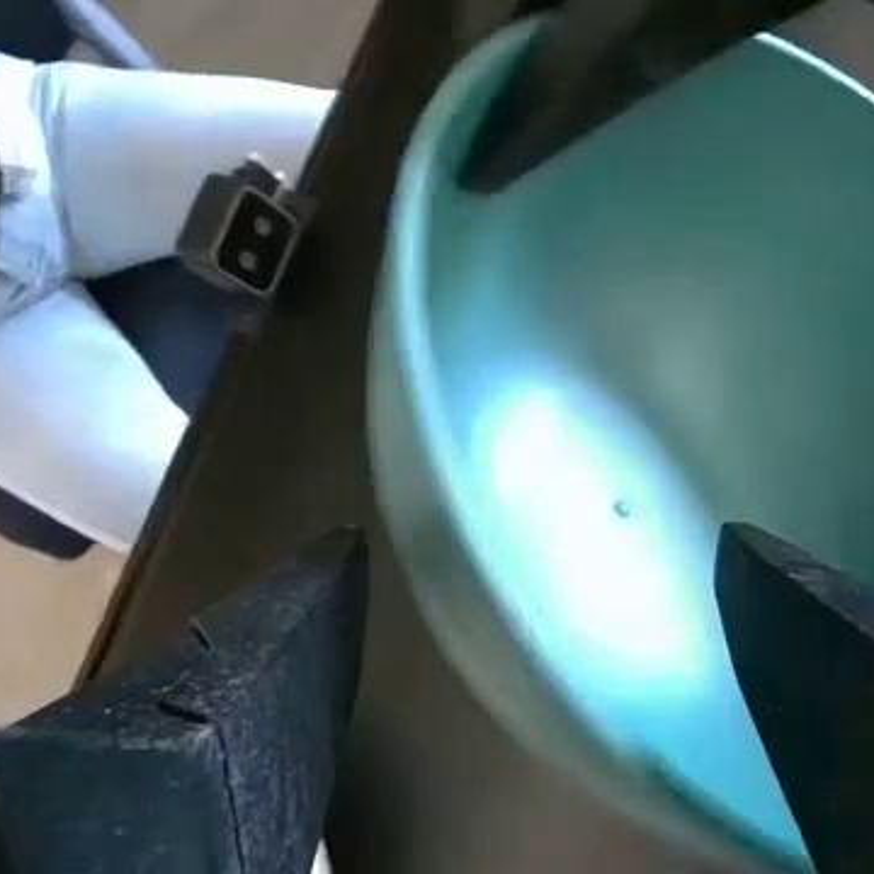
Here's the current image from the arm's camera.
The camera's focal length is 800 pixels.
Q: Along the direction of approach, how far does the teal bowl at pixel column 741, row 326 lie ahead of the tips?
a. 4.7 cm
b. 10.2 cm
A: b
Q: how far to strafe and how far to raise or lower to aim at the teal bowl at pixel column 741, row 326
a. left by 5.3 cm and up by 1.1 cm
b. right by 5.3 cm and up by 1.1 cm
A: b
